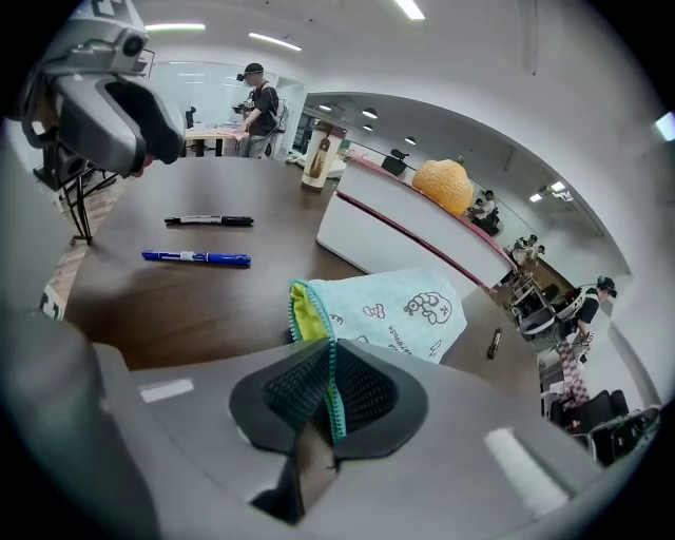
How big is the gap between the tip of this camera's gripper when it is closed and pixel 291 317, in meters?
0.043

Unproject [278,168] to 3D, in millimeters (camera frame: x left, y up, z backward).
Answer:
(217, 363, -523)

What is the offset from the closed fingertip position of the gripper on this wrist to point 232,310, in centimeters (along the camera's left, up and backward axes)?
(9.4, 0.9, -2.8)

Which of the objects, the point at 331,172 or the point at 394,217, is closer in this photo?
the point at 394,217

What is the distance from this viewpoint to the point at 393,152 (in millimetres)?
2203

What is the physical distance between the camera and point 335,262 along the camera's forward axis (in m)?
0.243

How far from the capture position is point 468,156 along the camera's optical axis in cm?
344.4

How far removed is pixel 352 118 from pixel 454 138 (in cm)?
342.4

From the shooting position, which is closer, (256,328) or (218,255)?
(256,328)

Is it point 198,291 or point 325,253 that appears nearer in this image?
point 198,291

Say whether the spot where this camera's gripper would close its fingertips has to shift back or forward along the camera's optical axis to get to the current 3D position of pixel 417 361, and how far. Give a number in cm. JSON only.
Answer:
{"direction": "back", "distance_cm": 3.3}

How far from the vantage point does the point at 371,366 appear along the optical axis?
0.073 m

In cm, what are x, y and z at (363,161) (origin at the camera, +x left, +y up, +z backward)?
(-3.2, 12.5, -17.2)

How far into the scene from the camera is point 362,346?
95 mm

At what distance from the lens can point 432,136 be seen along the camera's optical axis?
3.669 m

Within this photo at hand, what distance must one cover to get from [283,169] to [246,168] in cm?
14.5

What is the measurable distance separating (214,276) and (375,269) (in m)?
0.211

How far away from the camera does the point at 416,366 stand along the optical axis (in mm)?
69

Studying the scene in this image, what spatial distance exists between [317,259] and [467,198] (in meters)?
0.241

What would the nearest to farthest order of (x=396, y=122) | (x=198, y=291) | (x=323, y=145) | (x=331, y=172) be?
1. (x=198, y=291)
2. (x=323, y=145)
3. (x=331, y=172)
4. (x=396, y=122)

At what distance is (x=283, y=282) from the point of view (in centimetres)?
18.1

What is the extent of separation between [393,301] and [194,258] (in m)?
0.222

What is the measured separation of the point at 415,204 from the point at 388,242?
6.0 cm

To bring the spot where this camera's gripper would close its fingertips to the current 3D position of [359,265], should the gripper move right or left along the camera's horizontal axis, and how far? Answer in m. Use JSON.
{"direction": "right", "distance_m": 0.041}

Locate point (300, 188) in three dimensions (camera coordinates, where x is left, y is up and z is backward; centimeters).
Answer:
(10.6, 22.1, -42.5)

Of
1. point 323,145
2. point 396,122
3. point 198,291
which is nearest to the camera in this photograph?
point 198,291

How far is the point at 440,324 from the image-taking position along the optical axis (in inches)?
5.25
